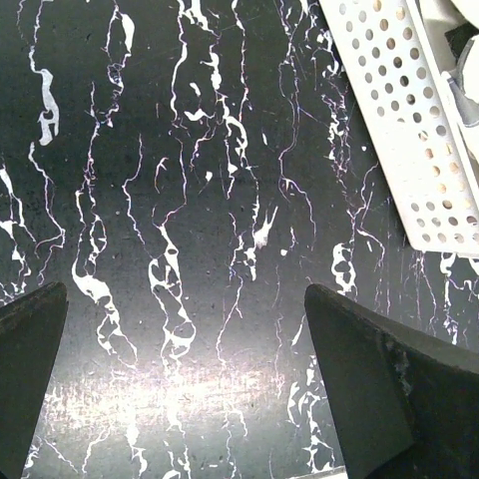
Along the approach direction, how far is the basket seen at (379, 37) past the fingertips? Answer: 229 millimetres.
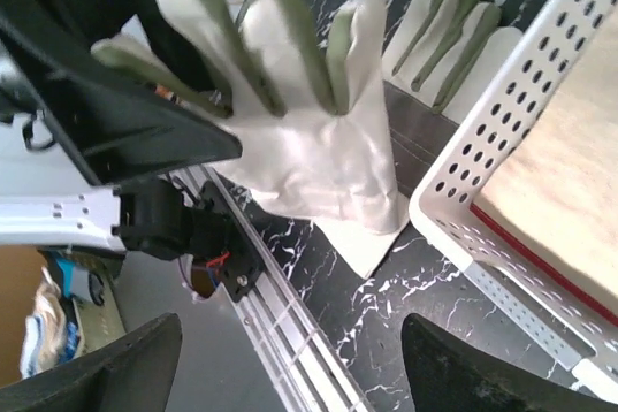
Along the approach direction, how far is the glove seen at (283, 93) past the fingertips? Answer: 132 millimetres.
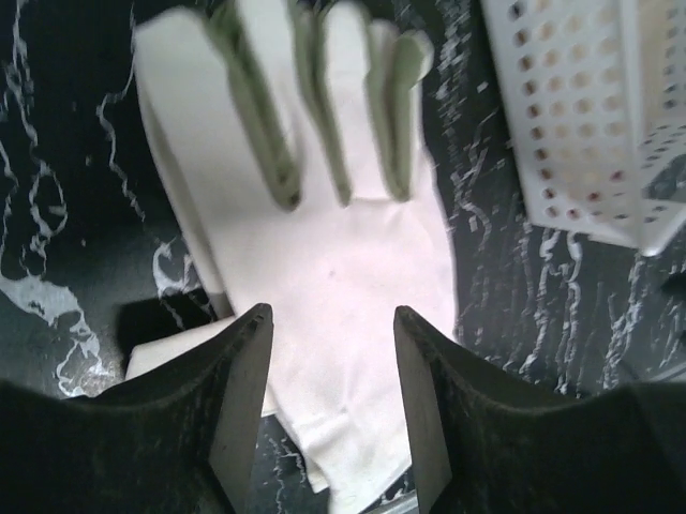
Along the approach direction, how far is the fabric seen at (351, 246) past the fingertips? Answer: 61 millimetres.
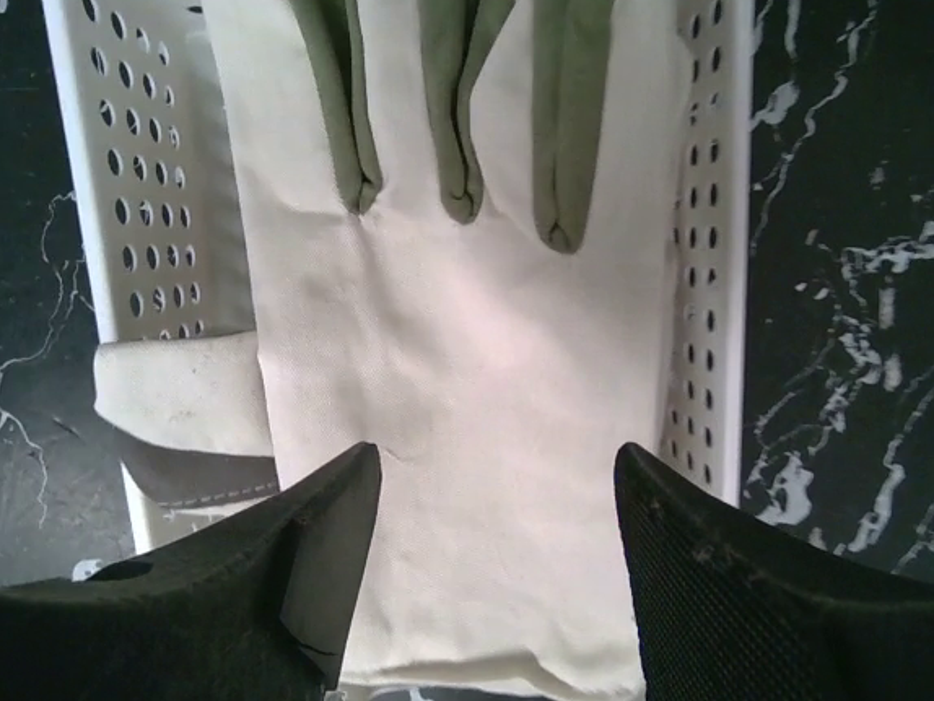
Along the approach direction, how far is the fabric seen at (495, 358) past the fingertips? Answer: 65 millimetres.
